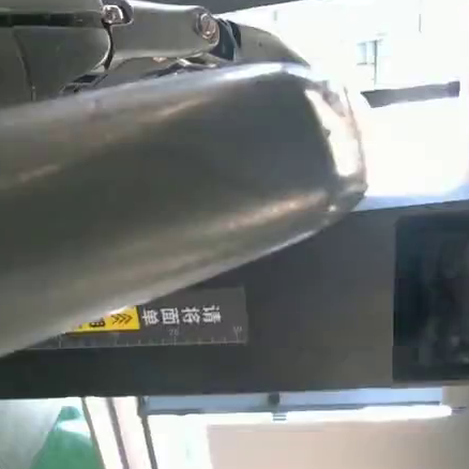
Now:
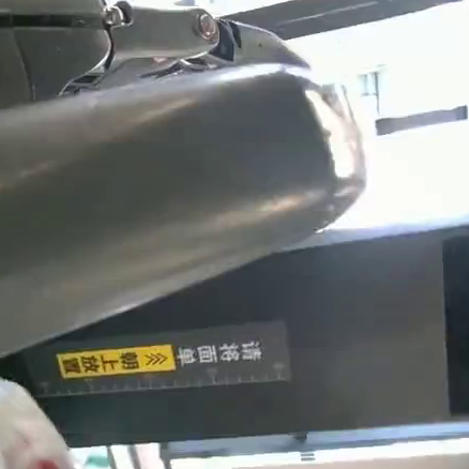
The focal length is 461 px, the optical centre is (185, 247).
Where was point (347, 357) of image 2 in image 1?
[302, 324]
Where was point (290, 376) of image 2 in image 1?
[247, 339]
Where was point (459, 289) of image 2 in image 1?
[409, 266]
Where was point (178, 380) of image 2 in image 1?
[142, 339]
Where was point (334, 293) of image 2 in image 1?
[293, 264]
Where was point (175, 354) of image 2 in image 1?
[139, 315]
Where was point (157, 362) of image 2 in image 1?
[123, 321]
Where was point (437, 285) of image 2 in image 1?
[389, 261]
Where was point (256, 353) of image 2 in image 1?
[216, 317]
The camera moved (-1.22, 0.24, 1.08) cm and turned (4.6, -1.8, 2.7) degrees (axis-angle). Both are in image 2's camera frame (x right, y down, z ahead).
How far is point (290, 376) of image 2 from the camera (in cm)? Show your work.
In image 1: (247, 339)
Lens distortion: small
Without the rotation = (247, 339) rotated by (-4.6, 1.8, -2.7) degrees = (268, 375)
Shift in x = 268 - 290 = -22 px
Pixels from centre = 268 - 185 = 83 px
Depth = (focal length · move right - pixels from centre · move ahead) / shift = (461 · (-1.22) - 83 · 1.08) / (-22) = (-562.42 - 89.64) / (-22) = -652.06 / (-22) = 29.6 cm
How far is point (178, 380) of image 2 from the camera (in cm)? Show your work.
In image 1: (142, 339)
Lens distortion: small
Without the rotation = (142, 339) rotated by (-4.6, 1.8, -2.7) degrees = (161, 380)
Shift in x = 161 - 178 = -17 px
Pixels from centre = 161 - 185 = -24 px
Depth = (focal length · move right - pixels from centre · move ahead) / shift = (461 · (-1.22) - (-24) · 1.08) / (-17) = (-562.42 - (-25.92)) / (-17) = -536.5 / (-17) = 31.6 cm
